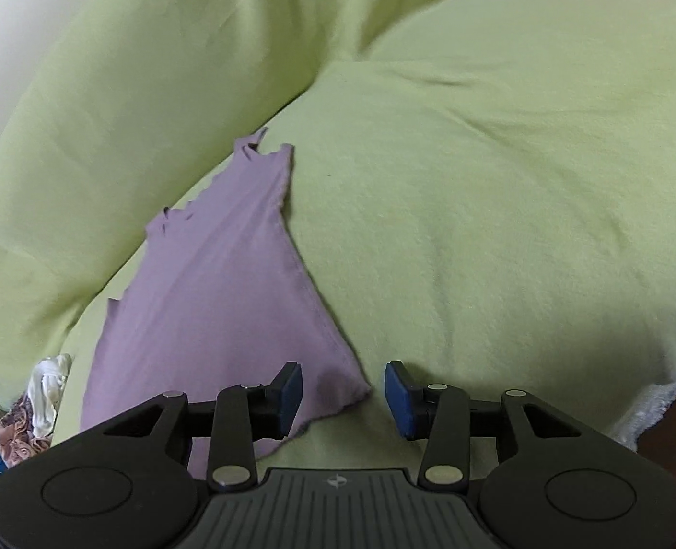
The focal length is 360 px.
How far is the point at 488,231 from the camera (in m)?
0.185

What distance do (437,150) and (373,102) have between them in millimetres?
159

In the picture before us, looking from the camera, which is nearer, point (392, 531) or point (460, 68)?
point (392, 531)

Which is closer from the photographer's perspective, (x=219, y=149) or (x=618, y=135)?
(x=618, y=135)

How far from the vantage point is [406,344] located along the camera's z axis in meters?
0.177

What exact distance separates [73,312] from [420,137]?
89.8cm

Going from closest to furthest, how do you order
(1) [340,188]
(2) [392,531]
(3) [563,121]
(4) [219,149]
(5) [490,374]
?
(2) [392,531], (5) [490,374], (3) [563,121], (1) [340,188], (4) [219,149]

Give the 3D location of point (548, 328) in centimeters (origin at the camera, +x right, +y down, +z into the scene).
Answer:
(9.6, 2.3, 14.1)

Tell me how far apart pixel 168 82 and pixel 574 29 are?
22.28 inches

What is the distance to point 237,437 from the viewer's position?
0.225 feet

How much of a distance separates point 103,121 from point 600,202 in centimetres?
67.3

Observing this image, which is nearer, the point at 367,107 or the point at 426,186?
the point at 426,186

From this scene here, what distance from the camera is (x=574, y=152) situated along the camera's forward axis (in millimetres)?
176

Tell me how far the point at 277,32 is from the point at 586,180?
521mm

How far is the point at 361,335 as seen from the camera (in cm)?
19.7

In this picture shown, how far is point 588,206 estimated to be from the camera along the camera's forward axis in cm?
15.5

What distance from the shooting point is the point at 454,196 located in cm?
21.5

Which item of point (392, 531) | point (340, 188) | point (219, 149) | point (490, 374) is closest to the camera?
point (392, 531)

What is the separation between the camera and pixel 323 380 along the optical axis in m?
0.188

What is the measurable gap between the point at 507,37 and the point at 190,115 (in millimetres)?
488

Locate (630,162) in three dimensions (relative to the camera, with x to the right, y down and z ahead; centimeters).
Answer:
(16.9, -6.9, 14.8)

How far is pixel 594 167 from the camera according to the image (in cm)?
16.3

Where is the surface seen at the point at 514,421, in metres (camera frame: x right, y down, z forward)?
(0.041, 0.034, 0.071)
